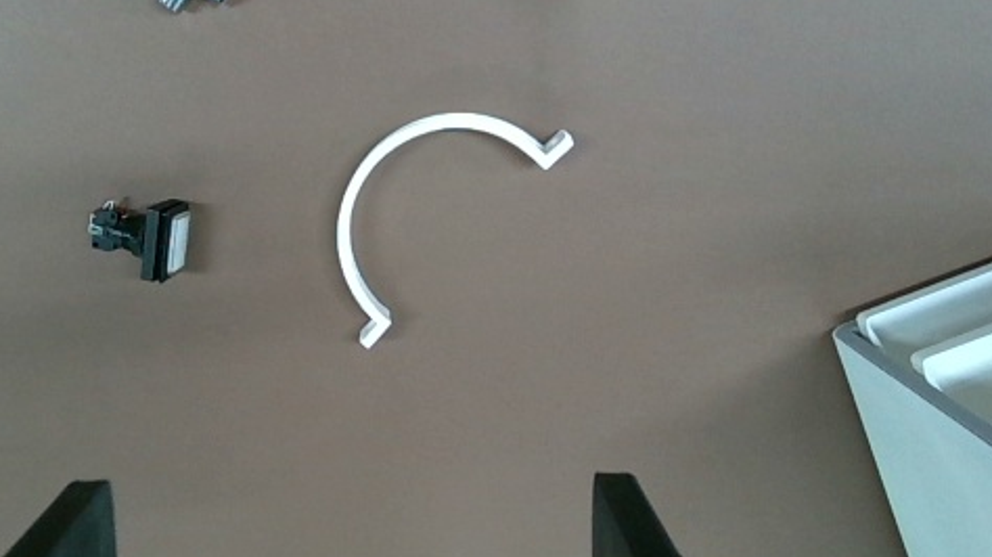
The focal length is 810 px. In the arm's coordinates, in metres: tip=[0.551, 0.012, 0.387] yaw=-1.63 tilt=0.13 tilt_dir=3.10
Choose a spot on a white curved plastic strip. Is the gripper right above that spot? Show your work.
White curved plastic strip: pixel (549, 151)
Spot straight below the gripper: (391, 156)
Gap right in the image ≈ 0.105 m
Gap up in the image ≈ 0.003 m
Image right, in the arm's axes = (cos(yaw), sin(yaw)) = (cos(-1.63), sin(-1.63)) = (-0.059, -0.998)
Image up, in the arm's axes = (-sin(yaw), cos(yaw)) = (0.998, -0.059)
Move = gap right · image right + gap up · image up = 0.105 · (-0.059, -0.998) + 0.003 · (0.998, -0.059) = (-0.003, -0.105) m
Goal = tip + move = (0.551, 0.012) + (-0.003, -0.105) = (0.548, -0.093) m
Length of the move = √((-0.003)² + (-0.105)²) = 0.105 m
Lined up (within 0.02 m)? 0.105 ≥ 0.02, so no
